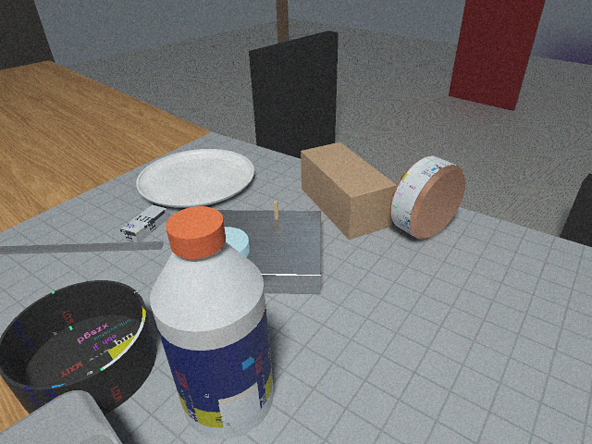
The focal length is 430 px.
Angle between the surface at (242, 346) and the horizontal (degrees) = 90
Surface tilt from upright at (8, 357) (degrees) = 0
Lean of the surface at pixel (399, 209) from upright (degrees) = 2
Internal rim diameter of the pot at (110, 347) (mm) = 99
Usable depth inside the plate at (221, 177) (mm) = 9
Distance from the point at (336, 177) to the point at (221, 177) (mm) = 186
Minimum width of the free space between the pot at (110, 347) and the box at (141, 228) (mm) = 105
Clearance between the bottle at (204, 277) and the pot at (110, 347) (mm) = 34
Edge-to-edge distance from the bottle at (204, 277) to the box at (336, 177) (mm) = 181
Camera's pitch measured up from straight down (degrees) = 55
